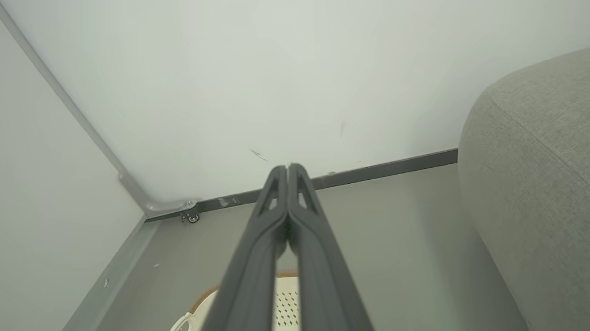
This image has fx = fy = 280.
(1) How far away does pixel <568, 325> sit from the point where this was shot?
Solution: 0.277 metres
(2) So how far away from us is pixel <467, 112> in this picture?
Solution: 0.772 metres
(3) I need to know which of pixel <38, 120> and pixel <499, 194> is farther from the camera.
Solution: Pixel <38, 120>
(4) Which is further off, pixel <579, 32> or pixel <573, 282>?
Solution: Pixel <579, 32>
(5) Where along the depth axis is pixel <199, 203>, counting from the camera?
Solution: 1.075 metres
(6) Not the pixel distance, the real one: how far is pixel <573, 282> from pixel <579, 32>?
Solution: 0.639 metres
